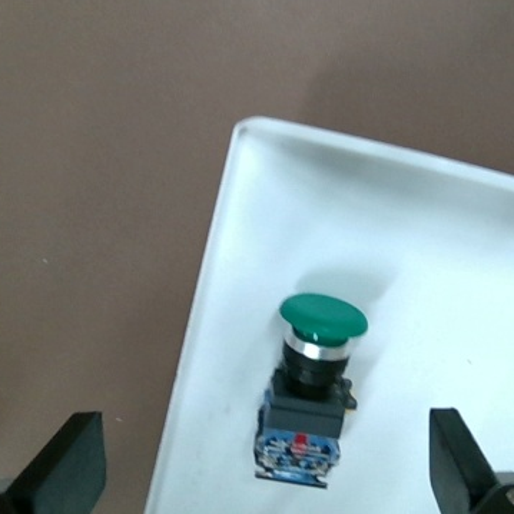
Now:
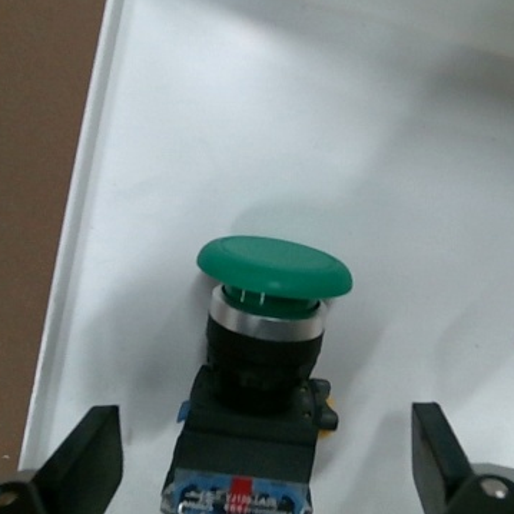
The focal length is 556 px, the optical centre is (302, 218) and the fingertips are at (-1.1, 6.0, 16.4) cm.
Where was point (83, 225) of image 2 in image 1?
[207, 284]
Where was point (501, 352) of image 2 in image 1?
[459, 365]
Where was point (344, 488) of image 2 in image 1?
[359, 440]
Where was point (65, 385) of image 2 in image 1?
[191, 379]
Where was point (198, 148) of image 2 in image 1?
[277, 237]
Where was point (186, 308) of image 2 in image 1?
[267, 332]
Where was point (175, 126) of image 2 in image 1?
[264, 224]
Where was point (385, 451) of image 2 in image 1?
[385, 419]
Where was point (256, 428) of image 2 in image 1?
[310, 406]
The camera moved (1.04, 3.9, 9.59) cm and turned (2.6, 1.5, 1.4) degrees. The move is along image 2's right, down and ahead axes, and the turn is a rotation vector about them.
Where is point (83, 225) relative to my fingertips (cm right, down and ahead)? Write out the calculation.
In image 1: (207, 284)
Lens distortion: small
With the camera's turn undone = (207, 284) rotated by (-2.6, -1.5, -1.4) degrees = (193, 313)
Disparity in x = 193 - 83 = 110 px
Pixels from centre = 193 - 302 = -109 px
Depth = (focal length * move right - pixels from centre * move ahead) / disparity = (556 * 1.04 - (-109) * 9.59) / 110 = (578.24 - (-1045.31)) / 110 = 1623.55 / 110 = 14.8 cm
Right of the camera = (x - centre x) * depth / focal length = (83 - 302) * 14.8 / 556 = -5.8 cm
Down from the camera = (y - centre y) * depth / focal length = (225 - 218) * 14.8 / 556 = 0.2 cm
From the fingertips = (right, down, depth) - fingertips = (-5.8, 0.2, 14.8) - (-1.1, 6.0, 16.4) = (-4.7, -5.8, -1.6) cm
Between the fingers? no
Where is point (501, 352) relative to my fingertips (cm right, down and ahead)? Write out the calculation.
In image 1: (459, 365)
Lens distortion: small
With the camera's turn undone = (459, 365) rotated by (-2.6, -1.5, -1.4) degrees = (449, 387)
Disparity in x = 449 - 501 = -52 px
Pixels from centre = 449 - 302 = 147 px
Depth = (focal length * move right - pixels from centre * move ahead) / disparity = (556 * 1.04 - 147 * 9.59) / (-52) = (578.24 - 1409.73) / (-52) = -831.49 / (-52) = 16.0 cm
Right of the camera = (x - centre x) * depth / focal length = (501 - 302) * 16.0 / 556 = 5.7 cm
Down from the camera = (y - centre y) * depth / focal length = (352 - 218) * 16.0 / 556 = 3.9 cm
From the fingertips = (right, down, depth) - fingertips = (5.7, 3.9, 16.0) - (-1.1, 6.0, 16.4) = (6.8, -2.1, -0.4) cm
Between the fingers? no
